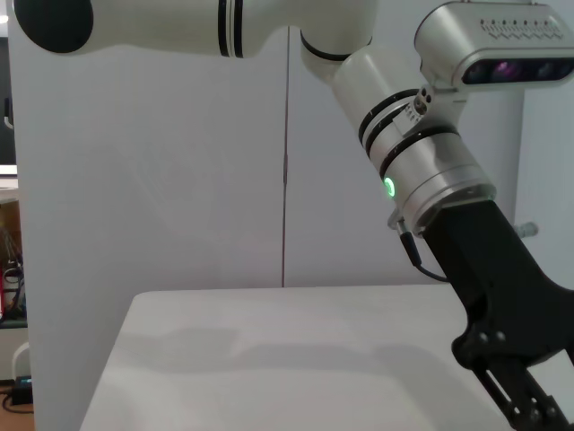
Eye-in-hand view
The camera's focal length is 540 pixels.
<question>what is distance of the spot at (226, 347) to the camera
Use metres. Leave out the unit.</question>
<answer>0.604</answer>
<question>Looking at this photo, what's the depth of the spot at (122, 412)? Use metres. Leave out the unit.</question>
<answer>0.462</answer>
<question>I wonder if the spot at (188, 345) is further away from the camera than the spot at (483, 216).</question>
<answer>yes</answer>
